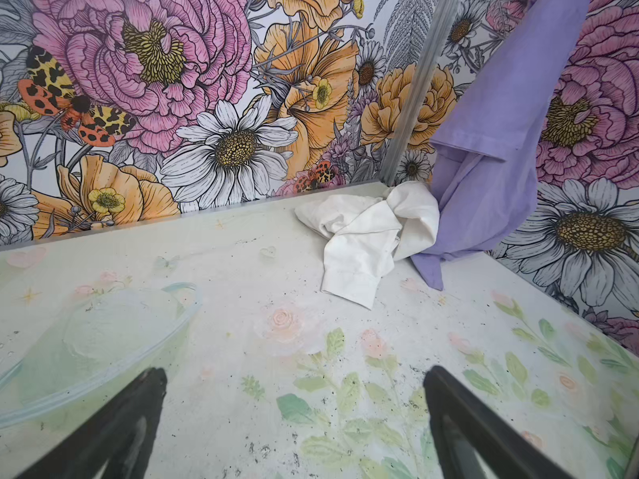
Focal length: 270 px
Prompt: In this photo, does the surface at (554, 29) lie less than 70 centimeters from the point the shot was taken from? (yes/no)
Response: yes

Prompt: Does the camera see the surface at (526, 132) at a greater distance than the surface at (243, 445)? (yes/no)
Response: yes

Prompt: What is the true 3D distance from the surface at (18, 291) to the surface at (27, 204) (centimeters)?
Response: 16.3 centimeters

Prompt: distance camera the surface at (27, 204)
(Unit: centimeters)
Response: 44.0 centimeters

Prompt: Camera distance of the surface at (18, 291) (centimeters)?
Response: 37.5 centimeters

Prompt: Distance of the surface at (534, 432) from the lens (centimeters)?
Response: 40.6 centimeters

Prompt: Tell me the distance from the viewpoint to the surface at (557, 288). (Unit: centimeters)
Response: 70.1 centimeters

